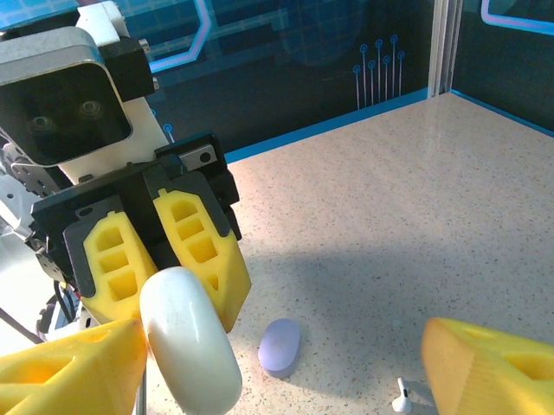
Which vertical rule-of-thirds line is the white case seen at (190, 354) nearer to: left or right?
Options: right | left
left
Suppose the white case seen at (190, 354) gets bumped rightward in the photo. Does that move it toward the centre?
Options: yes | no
yes
